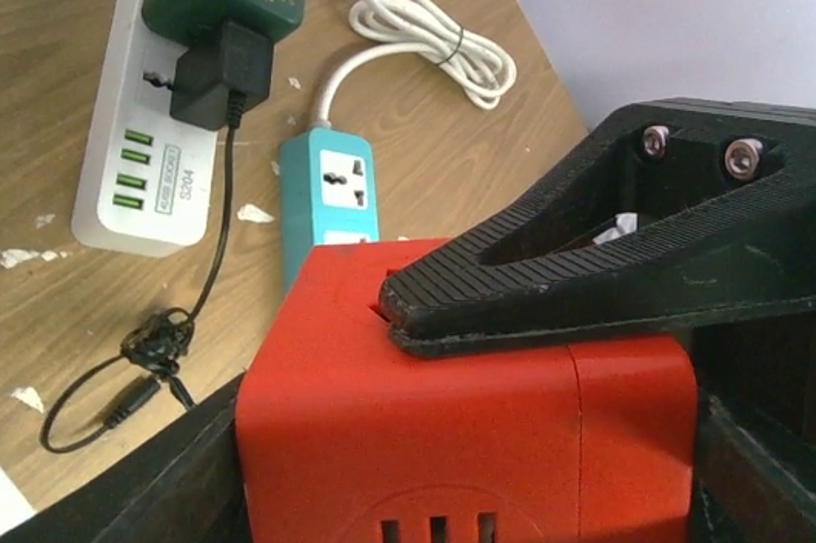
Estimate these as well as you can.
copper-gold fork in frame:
no
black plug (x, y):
(225,77)
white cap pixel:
white cap not visible
